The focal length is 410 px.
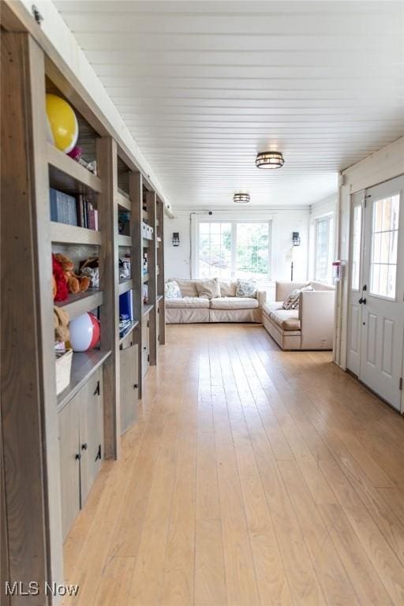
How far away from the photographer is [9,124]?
133cm

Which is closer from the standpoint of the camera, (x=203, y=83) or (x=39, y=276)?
(x=39, y=276)

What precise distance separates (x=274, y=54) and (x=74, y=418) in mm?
2039

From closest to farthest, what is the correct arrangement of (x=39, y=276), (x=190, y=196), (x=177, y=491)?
1. (x=39, y=276)
2. (x=177, y=491)
3. (x=190, y=196)

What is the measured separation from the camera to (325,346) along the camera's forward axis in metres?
5.83

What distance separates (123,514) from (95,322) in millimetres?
1077

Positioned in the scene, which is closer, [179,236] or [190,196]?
[190,196]

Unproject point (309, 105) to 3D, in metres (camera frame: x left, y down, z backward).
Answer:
(-0.72, -1.32, -2.73)

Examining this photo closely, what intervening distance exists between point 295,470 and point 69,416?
4.80 feet

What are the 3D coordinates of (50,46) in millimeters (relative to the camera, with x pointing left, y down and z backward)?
(550, -932, -1495)

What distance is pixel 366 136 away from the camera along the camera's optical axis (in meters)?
3.46

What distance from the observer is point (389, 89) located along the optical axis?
2.47 meters

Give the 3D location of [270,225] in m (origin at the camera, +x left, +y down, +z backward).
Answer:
(-1.48, -1.69, -8.92)

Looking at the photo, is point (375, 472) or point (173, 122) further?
point (173, 122)

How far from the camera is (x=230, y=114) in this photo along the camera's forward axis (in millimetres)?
2904

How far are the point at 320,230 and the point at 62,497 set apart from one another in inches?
295

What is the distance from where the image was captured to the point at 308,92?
2514 millimetres

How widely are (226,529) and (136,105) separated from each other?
2.60 meters

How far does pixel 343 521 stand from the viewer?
2.08 metres

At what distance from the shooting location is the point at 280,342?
5996mm

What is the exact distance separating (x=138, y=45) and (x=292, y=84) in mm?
932

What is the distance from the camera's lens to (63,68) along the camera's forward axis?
65.8 inches

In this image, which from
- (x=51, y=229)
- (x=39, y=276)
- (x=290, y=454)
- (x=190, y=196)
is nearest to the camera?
(x=39, y=276)
